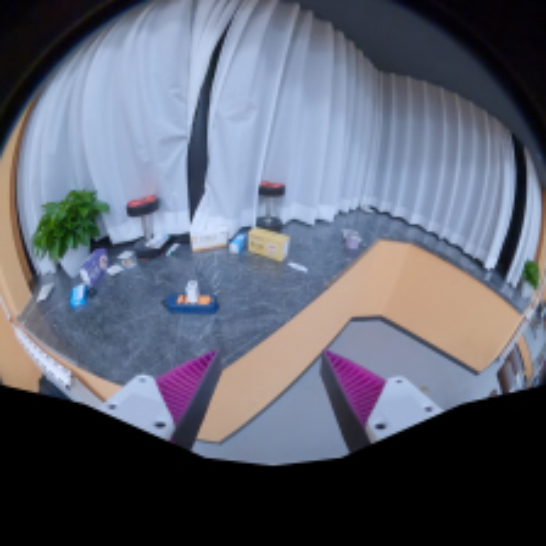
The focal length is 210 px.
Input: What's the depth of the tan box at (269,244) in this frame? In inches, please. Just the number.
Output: 36.1
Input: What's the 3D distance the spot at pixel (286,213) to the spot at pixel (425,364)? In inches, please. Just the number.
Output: 67.9
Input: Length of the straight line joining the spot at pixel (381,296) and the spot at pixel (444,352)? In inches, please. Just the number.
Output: 36.8
